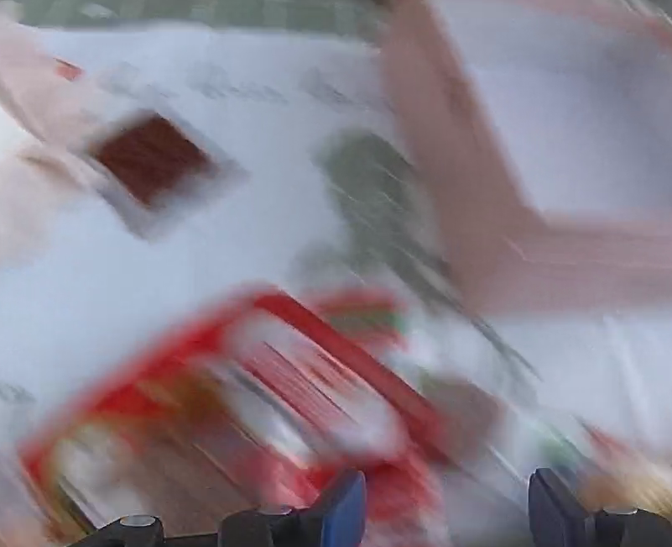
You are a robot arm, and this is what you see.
<question>Say which is more distant from the camera: the spot at (496, 430) or the spot at (571, 25).</question>
<answer>the spot at (571, 25)</answer>
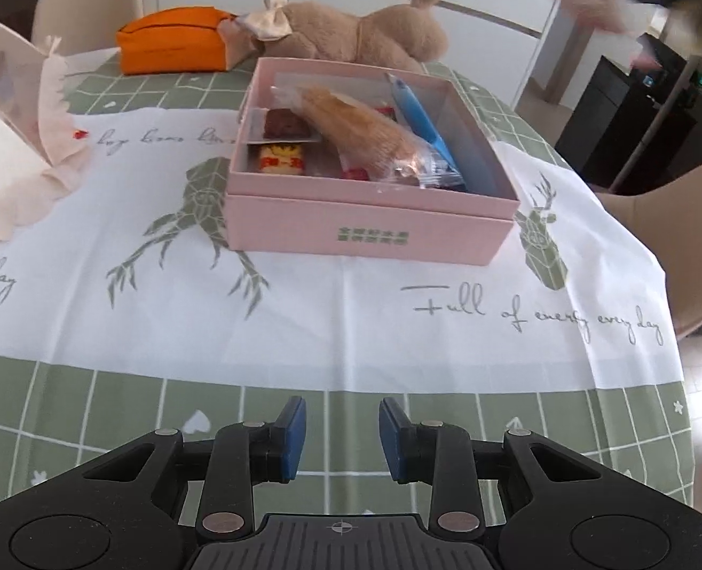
<question>Say which is more distant from the camera: the spot at (21, 124) or the spot at (640, 110).</question>
<answer>the spot at (640, 110)</answer>
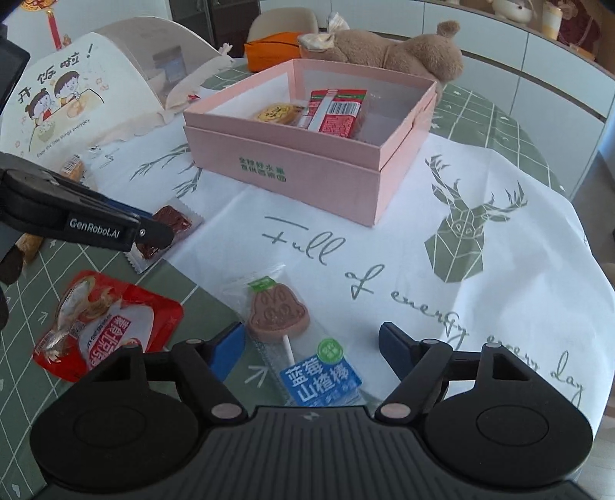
<question>Say which is more distant from the camera: the spot at (204, 261) or the spot at (157, 310).</question>
<answer>the spot at (204, 261)</answer>
